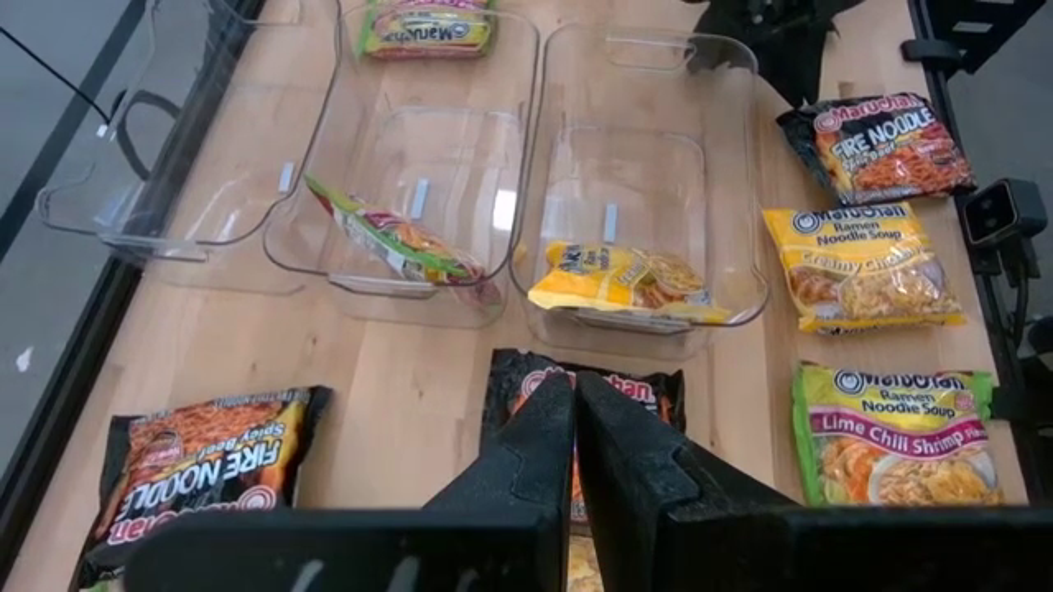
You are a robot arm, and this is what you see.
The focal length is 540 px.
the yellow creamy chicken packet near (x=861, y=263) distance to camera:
42.5 centimetres
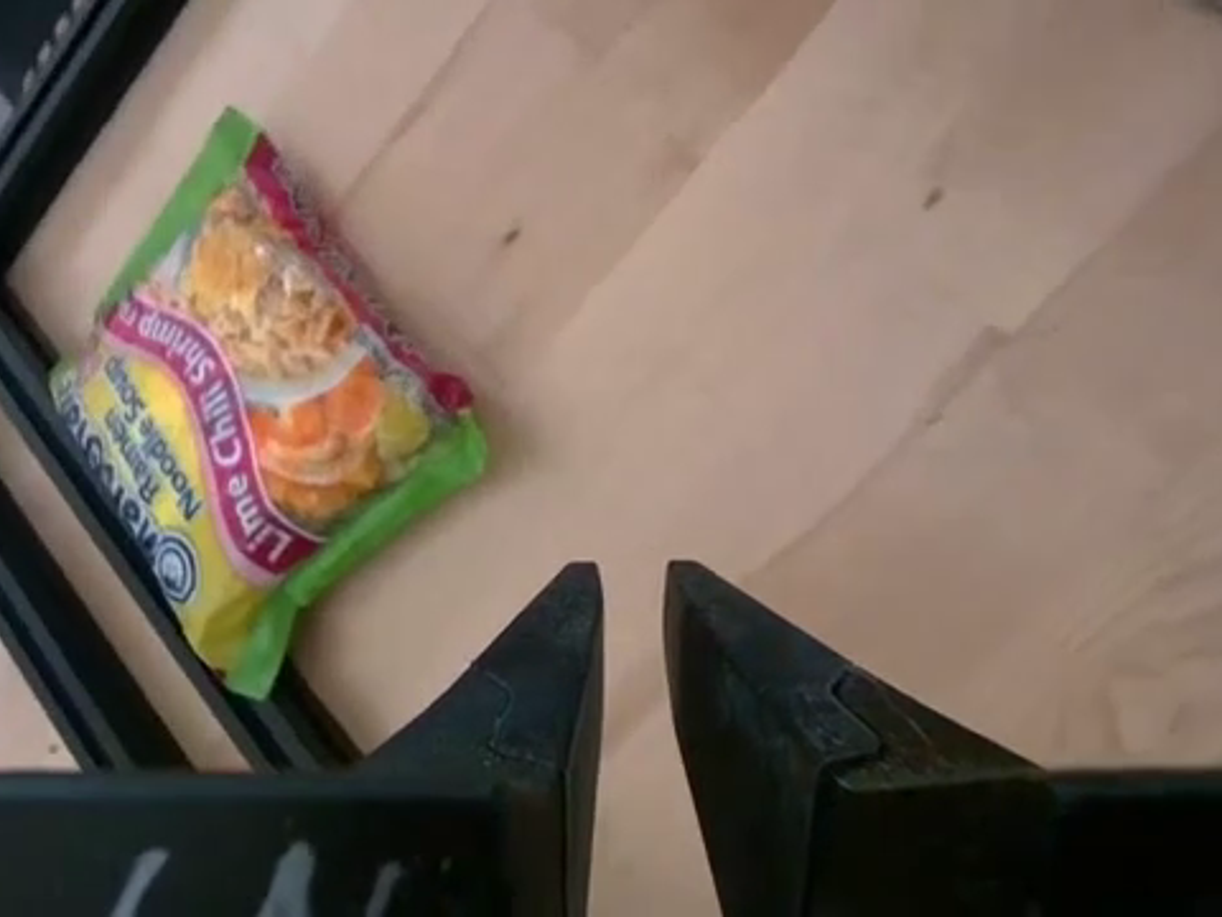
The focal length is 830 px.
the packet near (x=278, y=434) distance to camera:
22.6 centimetres
